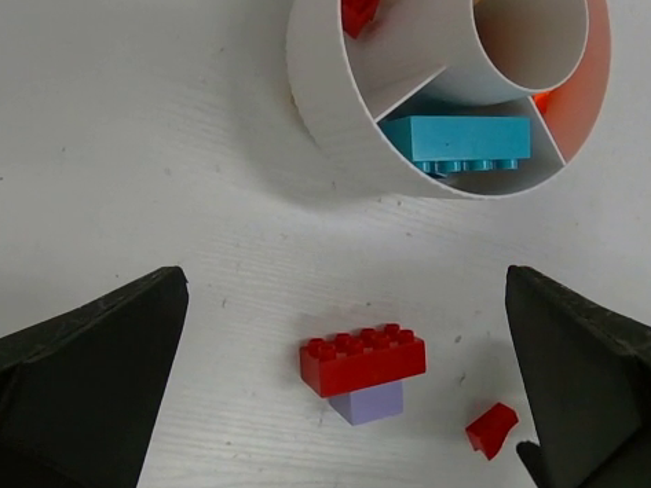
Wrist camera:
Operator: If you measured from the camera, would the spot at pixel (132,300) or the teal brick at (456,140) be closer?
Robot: the spot at pixel (132,300)
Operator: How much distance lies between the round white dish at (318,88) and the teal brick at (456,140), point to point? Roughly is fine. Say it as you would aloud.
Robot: six centimetres
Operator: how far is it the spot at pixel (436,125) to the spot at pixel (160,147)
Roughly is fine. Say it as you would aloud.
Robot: fourteen centimetres
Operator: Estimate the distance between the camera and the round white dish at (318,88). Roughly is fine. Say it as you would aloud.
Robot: twenty-three centimetres
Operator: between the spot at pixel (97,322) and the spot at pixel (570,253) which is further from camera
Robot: the spot at pixel (570,253)
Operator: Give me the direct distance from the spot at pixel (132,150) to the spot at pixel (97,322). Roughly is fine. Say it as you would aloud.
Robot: eighteen centimetres
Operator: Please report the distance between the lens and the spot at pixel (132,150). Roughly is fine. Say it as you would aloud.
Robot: twenty-seven centimetres
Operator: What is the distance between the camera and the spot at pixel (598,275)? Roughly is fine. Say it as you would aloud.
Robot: thirty-nine centimetres
